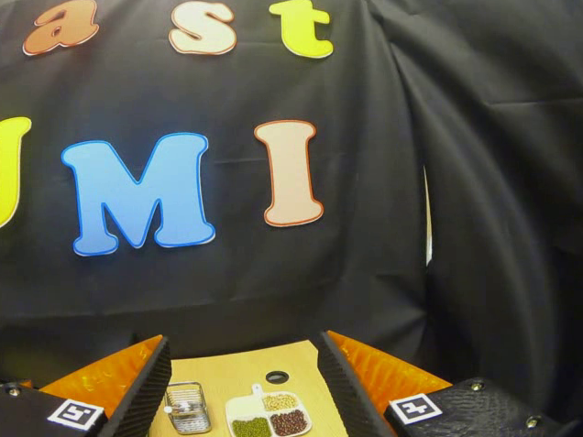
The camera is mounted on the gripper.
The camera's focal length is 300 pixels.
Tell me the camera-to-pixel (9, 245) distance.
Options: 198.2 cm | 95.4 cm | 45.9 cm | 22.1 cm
45.9 cm

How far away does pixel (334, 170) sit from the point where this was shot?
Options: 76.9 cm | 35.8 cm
76.9 cm

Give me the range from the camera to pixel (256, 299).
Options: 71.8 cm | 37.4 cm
71.8 cm

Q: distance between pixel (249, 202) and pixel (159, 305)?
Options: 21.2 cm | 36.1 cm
36.1 cm

